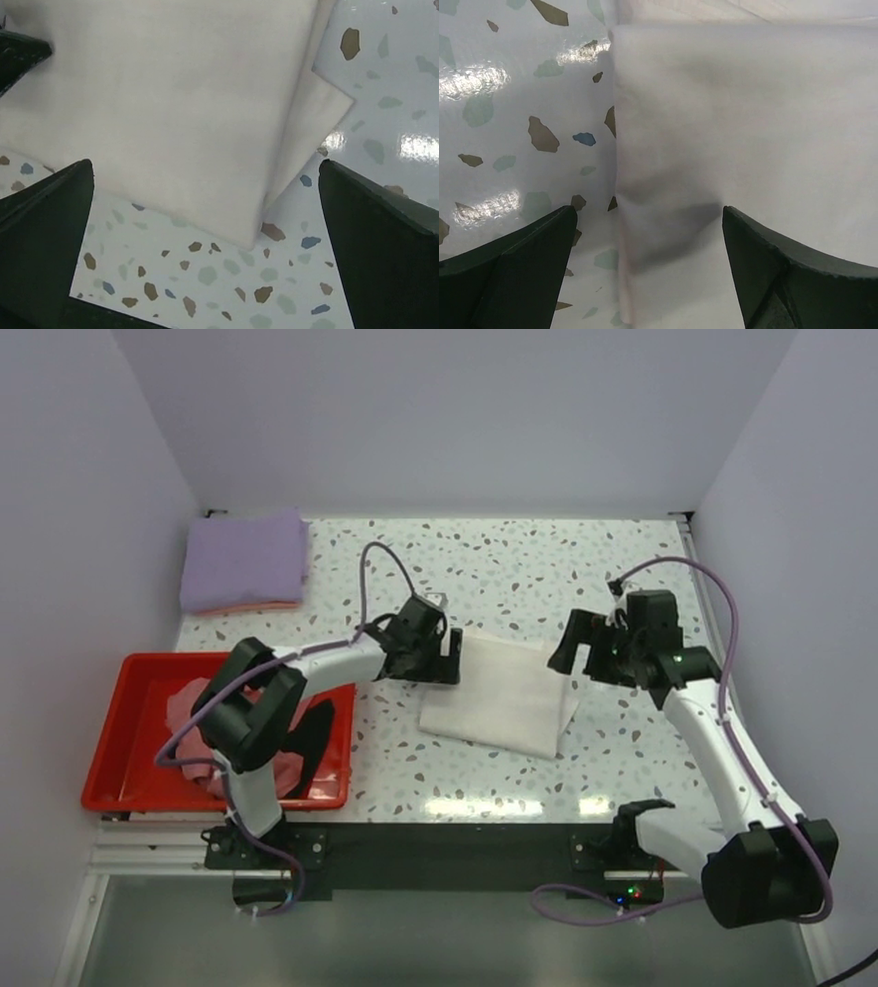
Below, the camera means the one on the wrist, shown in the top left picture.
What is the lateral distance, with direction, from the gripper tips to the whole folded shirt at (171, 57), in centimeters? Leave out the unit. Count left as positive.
+2.5
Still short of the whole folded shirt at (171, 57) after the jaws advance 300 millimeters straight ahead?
no
